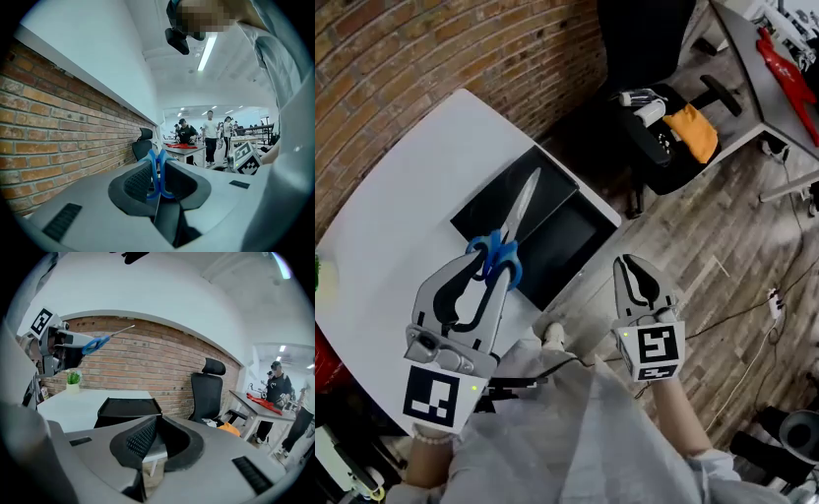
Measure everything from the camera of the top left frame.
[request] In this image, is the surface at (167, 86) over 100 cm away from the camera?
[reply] yes
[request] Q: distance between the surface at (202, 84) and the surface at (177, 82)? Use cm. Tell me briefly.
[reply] The surface at (202, 84) and the surface at (177, 82) sit about 116 cm from each other.
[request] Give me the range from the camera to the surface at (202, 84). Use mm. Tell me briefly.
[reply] Relative to the camera, the surface at (202, 84) sits at a depth of 2810 mm.
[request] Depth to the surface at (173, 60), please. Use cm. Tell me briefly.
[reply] The distance from the camera to the surface at (173, 60) is 181 cm.
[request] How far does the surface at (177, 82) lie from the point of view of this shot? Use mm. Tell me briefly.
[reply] The estimated depth of the surface at (177, 82) from the camera is 2923 mm.
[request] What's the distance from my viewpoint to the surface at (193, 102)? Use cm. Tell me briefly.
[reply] From the viewpoint of this photo, the surface at (193, 102) is 285 cm away.
